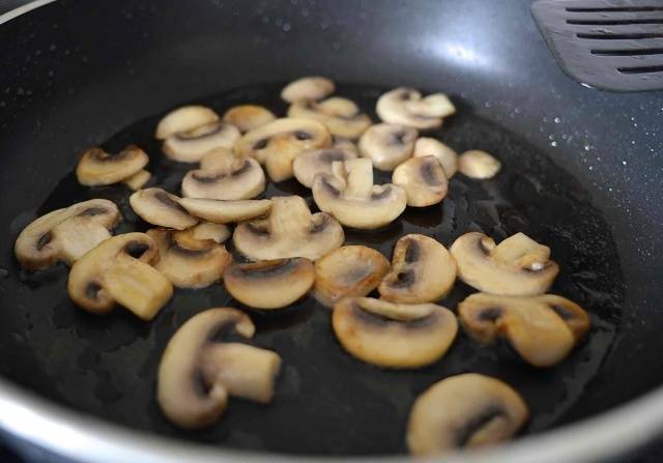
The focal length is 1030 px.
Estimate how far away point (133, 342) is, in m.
0.33
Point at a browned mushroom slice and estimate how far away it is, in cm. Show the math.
Position in the image: (394, 331)
Edges: (332, 324), (454, 338)
Size in pixels = sqrt((454 - 332)**2 + (338 - 324)**2) = 123 px
Real size ~ 3.8 cm
Depth = focal length * real size / size in pixels = 1030 * 3.8 / 123 = 31.8 cm
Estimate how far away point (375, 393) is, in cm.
31.7
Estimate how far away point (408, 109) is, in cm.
43.3
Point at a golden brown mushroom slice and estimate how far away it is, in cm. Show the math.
Position in the image: (526, 324)
Edges: (458, 312), (583, 335)
Size in pixels = sqrt((583 - 458)**2 + (335 - 312)**2) = 127 px
Real size ~ 4.1 cm
Depth = focal length * real size / size in pixels = 1030 * 4.1 / 127 = 33.3 cm
